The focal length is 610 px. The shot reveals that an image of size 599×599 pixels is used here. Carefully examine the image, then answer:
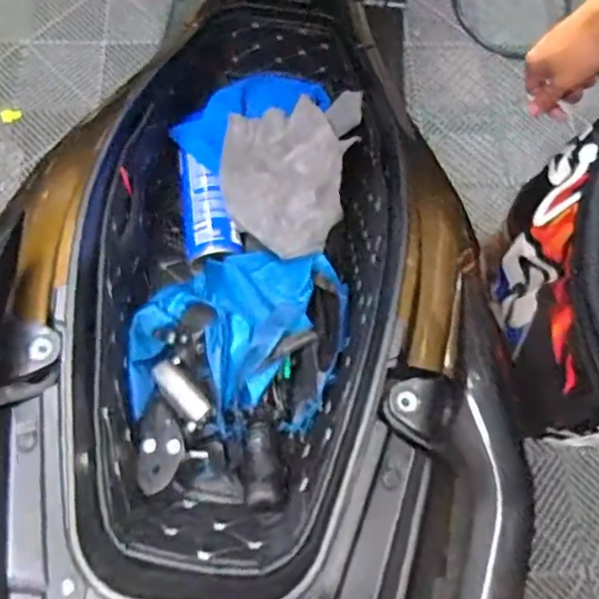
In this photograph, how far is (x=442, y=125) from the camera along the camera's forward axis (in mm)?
1503

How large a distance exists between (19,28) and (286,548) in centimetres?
150.4

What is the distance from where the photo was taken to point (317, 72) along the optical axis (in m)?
0.87

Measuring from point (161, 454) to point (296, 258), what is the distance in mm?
243

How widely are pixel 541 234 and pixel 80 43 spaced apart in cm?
133.3

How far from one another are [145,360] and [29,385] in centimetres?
13.5

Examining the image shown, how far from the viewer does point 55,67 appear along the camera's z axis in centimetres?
146.7

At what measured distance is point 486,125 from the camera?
1.50m

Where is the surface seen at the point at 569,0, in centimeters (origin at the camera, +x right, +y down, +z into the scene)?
(75.0, -82.8, 154.9)

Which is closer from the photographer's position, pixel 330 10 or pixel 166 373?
pixel 166 373

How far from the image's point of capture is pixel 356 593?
1.545ft

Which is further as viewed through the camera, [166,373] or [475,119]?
[475,119]

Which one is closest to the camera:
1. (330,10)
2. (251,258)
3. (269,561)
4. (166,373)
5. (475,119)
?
(269,561)

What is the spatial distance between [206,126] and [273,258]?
0.21m

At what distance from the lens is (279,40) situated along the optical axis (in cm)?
82.4

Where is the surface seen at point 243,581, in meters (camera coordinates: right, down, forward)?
(-0.039, 0.188, 0.488)

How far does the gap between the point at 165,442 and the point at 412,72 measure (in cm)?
124.5

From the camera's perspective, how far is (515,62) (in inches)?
59.77

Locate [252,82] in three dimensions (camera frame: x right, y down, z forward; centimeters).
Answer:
(-6.5, -30.6, 80.9)

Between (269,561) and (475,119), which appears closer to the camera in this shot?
(269,561)

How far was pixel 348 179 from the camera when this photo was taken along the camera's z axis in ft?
2.41

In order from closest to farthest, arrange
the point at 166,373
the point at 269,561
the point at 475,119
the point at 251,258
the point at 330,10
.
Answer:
the point at 269,561, the point at 166,373, the point at 251,258, the point at 330,10, the point at 475,119

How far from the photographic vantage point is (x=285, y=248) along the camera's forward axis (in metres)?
0.69
